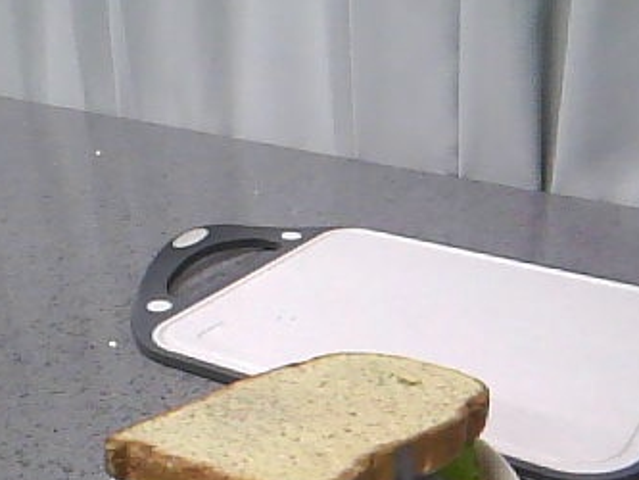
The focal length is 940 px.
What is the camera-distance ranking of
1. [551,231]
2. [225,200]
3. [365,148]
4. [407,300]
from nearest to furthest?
1. [407,300]
2. [551,231]
3. [225,200]
4. [365,148]

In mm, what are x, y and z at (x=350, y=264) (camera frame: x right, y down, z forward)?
(22, 17, 678)

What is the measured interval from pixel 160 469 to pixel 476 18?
581mm

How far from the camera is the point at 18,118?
1100 millimetres

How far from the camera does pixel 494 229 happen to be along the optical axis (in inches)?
29.93

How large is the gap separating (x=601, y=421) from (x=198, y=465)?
9.13 inches

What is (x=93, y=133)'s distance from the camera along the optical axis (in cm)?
104.6

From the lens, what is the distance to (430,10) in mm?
851

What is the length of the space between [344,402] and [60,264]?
372 mm

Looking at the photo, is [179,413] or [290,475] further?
[179,413]

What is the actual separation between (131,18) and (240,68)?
0.469 ft

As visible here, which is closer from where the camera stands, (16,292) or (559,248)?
(16,292)

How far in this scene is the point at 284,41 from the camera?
952mm

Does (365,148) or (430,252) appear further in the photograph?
(365,148)

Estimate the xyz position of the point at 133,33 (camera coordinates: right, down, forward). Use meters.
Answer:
(-0.200, -0.222, 1.054)

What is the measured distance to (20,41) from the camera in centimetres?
115.8

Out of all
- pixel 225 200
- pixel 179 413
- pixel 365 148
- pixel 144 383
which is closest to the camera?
pixel 179 413

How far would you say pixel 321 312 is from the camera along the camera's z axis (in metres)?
0.605

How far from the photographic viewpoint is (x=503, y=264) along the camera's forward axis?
2.208ft

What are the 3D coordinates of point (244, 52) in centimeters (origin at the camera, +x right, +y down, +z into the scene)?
(-7.6, -19.1, 98.9)

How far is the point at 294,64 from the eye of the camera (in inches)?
37.63

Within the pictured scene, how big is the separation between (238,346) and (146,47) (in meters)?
0.574

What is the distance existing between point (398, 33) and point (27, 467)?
553mm
